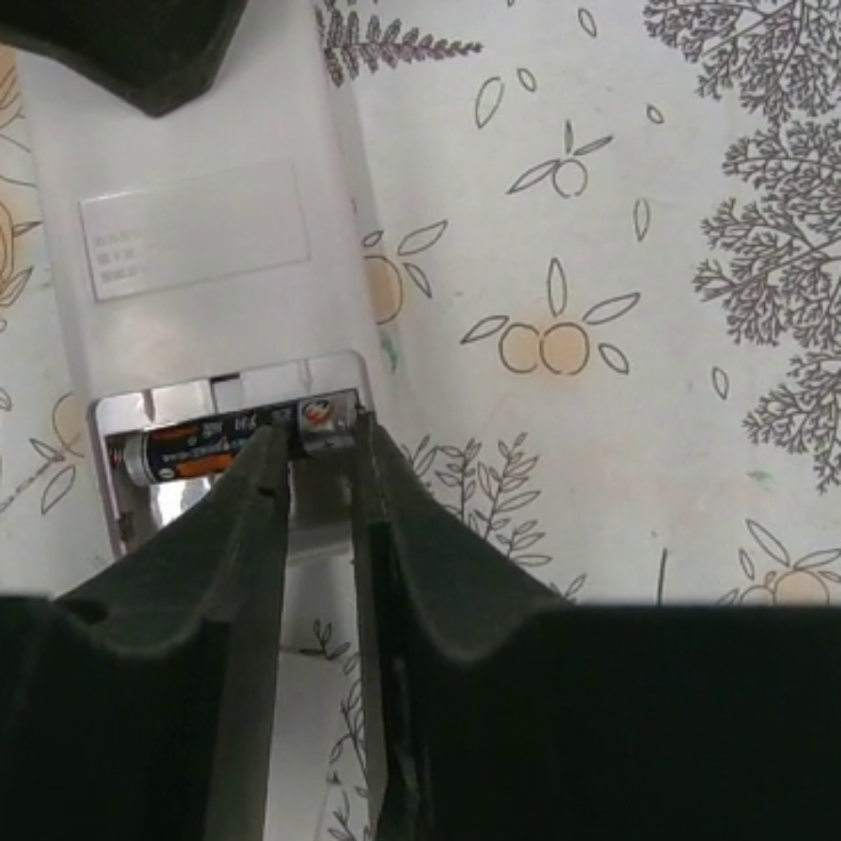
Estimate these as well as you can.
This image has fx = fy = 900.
Q: Moving forward 14 centimetres along where it's aimed, does the hand stay short of the fern-printed table cover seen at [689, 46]?
A: no
Q: How far from the tips of my gripper is the battery? In cm, please.
A: about 2.2 centimetres
Q: If the jaws kept going straight ahead, would they pass within 4 centimetres of the fern-printed table cover?
A: no
